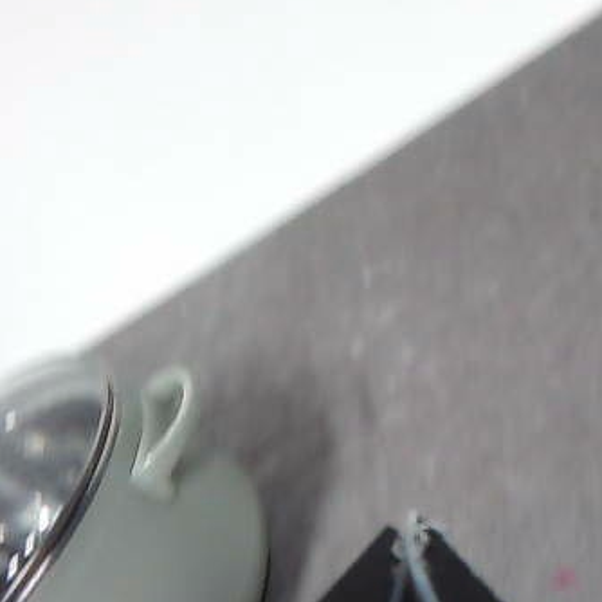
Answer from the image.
Question: Calculate the tool-frame translation, excluding approach, that aligns the gripper with the pot @ (51,547). Reply in plain English.
Answer: Just 15.7 cm to the left and 11.9 cm down.

Question: Is the pot @ (51,547) beyond where the jaws end up after a 40 cm advance along their pointing direction?
Answer: no

